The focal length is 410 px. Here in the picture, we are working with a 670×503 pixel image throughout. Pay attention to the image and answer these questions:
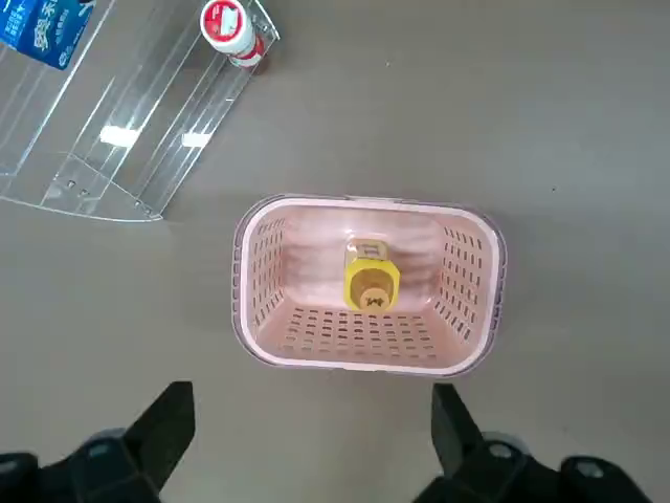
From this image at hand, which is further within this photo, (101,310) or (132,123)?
(101,310)

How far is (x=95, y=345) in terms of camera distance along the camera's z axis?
653 mm

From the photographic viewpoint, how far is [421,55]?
567 millimetres

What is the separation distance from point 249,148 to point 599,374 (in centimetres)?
65.6

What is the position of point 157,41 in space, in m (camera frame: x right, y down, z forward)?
(-0.249, -0.300, 0.560)

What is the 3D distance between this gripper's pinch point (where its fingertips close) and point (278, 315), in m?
0.409

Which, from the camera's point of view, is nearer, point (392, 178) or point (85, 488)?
point (85, 488)

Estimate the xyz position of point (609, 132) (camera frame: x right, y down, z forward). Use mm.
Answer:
(395, -181, 582)

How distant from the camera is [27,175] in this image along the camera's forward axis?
0.595 meters

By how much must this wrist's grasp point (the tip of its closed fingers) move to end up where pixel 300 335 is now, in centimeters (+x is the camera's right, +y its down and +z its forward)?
(-3.9, 5.2, 37.7)

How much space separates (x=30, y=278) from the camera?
633mm

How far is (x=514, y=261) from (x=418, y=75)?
30.9 centimetres

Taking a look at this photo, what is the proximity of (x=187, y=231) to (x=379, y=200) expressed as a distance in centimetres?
32.3

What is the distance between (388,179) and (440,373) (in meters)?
0.285

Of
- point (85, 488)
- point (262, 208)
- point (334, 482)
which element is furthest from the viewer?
point (334, 482)

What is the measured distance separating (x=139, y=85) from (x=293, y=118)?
0.222 metres

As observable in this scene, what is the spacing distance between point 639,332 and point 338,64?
619mm

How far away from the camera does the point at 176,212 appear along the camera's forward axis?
2.010 ft

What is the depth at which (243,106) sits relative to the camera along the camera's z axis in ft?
1.914

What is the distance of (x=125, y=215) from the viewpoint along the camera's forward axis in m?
0.610

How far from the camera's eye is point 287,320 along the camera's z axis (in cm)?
56.5

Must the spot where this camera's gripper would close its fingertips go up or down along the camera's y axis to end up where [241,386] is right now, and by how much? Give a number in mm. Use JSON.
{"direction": "down", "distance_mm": 160}

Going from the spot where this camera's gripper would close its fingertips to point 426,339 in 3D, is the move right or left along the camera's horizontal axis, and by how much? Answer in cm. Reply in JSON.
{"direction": "right", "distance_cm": 12.8}

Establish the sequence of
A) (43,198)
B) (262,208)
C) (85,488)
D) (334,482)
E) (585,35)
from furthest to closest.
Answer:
(334,482), (43,198), (585,35), (262,208), (85,488)

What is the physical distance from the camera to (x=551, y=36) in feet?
1.837

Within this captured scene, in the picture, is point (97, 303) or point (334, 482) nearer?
point (97, 303)

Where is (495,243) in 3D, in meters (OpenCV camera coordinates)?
(0.171, -0.015, 0.436)
